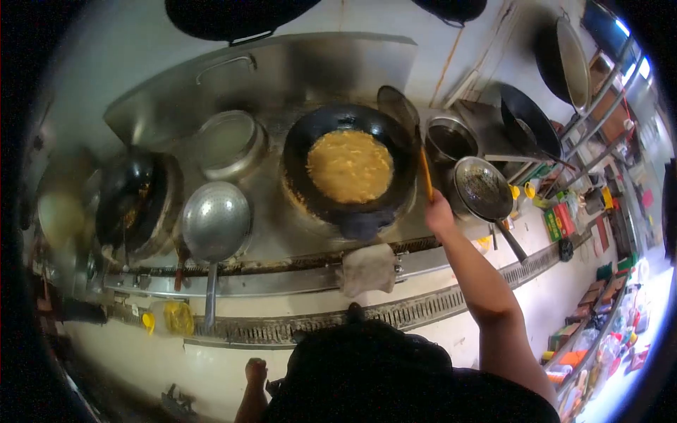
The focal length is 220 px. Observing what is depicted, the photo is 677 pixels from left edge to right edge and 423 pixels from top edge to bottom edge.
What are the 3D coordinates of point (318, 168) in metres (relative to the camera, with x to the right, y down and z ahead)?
(-0.110, -0.143, 0.740)

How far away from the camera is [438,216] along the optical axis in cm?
46.1

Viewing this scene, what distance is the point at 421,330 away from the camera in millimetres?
1252

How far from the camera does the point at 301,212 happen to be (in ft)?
2.360

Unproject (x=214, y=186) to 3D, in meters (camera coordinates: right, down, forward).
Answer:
(-0.517, -0.089, 0.708)

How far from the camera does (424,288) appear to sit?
1.404 metres

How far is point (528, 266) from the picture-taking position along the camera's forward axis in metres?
1.501

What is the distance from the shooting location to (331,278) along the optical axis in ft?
2.165

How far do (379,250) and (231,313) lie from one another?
3.905ft

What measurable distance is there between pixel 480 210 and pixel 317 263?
0.604 m

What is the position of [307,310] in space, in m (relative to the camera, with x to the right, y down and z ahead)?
(-0.271, 0.652, 1.281)

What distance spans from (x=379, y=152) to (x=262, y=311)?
1202 mm

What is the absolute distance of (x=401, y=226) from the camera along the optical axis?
0.783 metres

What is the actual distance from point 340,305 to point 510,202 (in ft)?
3.810

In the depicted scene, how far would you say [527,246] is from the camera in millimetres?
1581

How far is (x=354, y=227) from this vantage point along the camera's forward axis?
0.722m
